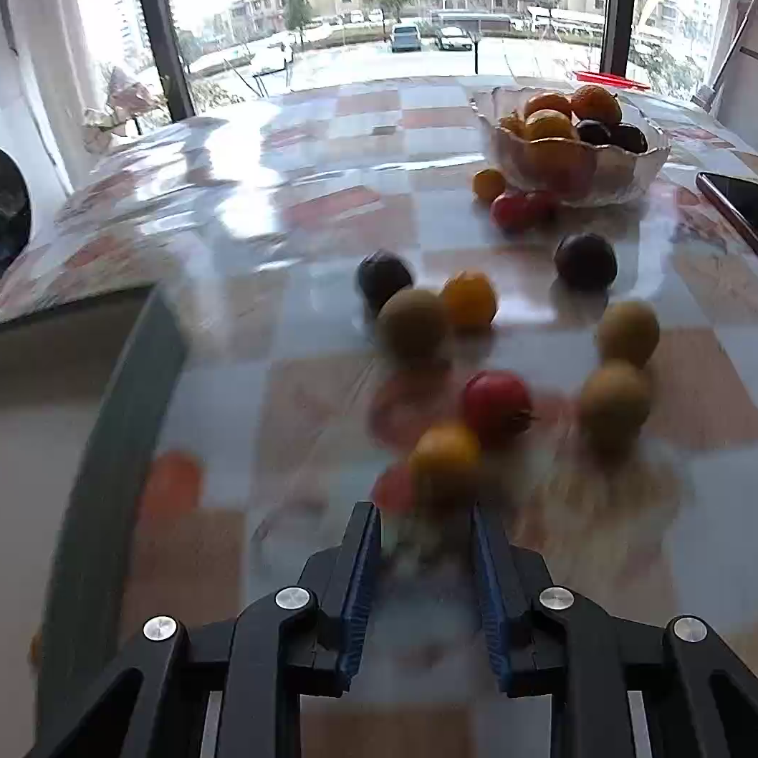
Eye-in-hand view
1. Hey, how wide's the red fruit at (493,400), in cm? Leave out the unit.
2.2
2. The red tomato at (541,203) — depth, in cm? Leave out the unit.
21.3
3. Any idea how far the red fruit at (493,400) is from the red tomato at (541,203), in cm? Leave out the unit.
13.7
